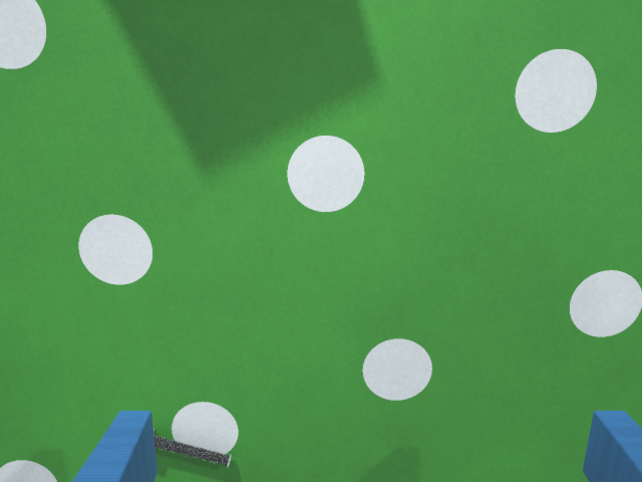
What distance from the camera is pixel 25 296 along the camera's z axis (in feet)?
0.39

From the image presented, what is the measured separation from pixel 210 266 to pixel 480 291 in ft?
0.19

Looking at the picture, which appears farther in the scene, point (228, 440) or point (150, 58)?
point (228, 440)

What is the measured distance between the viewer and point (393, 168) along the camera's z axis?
0.365ft

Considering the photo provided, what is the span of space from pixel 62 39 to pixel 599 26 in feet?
0.33

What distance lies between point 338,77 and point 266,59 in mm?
14

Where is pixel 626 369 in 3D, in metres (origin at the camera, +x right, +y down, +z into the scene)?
(0.067, 0.028, 0.124)

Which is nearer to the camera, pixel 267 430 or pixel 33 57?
pixel 33 57

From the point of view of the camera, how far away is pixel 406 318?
0.397 ft

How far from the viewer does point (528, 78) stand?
0.11 m

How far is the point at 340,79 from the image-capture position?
4.20 inches

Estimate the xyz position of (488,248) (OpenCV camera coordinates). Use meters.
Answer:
(0.035, 0.002, 0.116)

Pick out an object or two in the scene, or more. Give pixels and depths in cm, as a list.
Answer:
- bolt (191, 451): 12.7 cm

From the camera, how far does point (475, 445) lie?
0.427 ft

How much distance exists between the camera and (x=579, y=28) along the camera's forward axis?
0.10 meters

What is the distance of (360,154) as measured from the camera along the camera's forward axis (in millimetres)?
111

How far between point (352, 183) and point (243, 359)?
0.05 m
